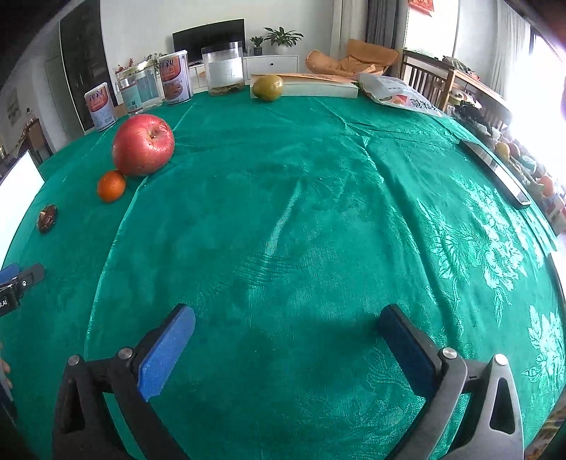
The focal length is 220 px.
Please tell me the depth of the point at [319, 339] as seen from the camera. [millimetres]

105 mm, roughly.

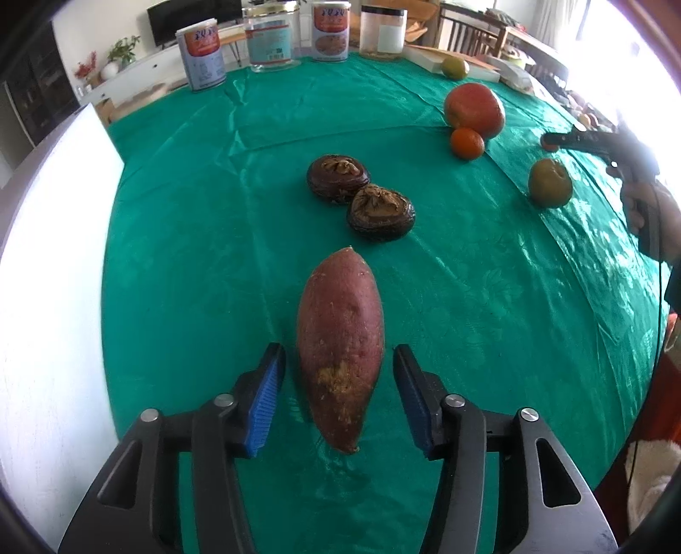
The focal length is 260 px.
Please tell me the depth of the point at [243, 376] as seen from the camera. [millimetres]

91 mm, roughly.

